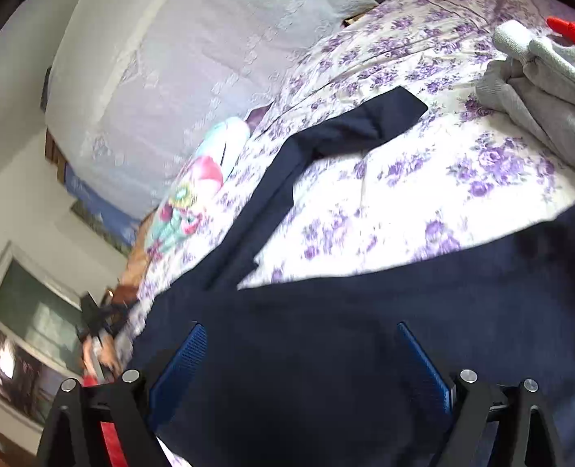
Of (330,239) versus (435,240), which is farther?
(330,239)

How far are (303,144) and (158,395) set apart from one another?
1.005ft

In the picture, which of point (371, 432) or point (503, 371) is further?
point (371, 432)

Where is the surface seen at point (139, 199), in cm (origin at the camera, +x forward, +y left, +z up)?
(116.2, 78.5, 19.4)

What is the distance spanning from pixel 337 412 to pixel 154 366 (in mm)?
107

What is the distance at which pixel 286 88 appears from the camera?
24.63 inches

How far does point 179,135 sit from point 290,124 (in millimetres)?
535

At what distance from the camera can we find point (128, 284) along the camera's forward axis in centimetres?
81.3

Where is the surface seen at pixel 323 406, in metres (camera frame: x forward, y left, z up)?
(0.128, -0.021, -0.107)

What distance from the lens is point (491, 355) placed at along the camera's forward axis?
0.257 feet

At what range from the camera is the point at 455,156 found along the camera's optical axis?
17.9 centimetres

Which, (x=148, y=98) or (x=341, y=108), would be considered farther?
(x=148, y=98)

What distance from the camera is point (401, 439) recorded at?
86 millimetres

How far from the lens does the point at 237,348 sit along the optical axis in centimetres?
20.9

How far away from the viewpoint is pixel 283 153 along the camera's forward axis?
0.319 m

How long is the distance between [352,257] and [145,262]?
0.933 m

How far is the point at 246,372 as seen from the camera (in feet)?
0.600
